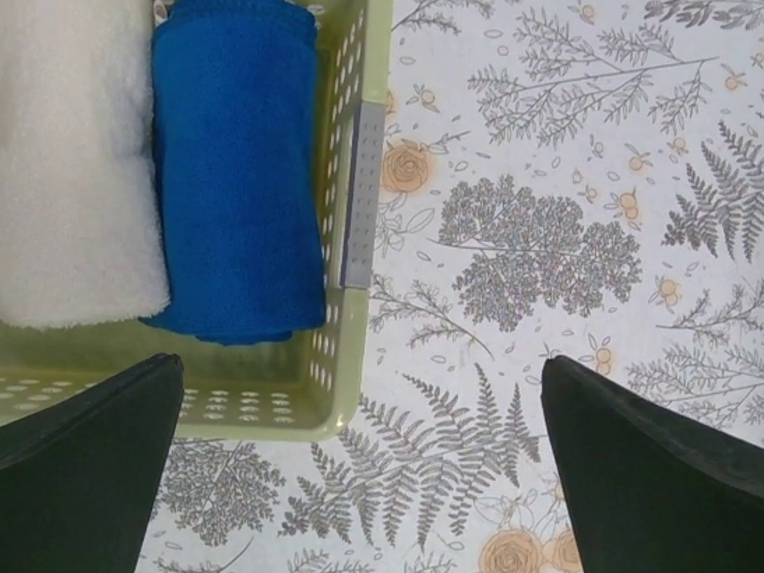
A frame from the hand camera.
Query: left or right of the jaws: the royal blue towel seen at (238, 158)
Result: Left, that's it.
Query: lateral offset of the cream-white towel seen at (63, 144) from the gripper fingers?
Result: Roughly 4.9 in left.
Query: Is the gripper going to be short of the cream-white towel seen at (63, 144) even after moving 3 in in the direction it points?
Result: yes
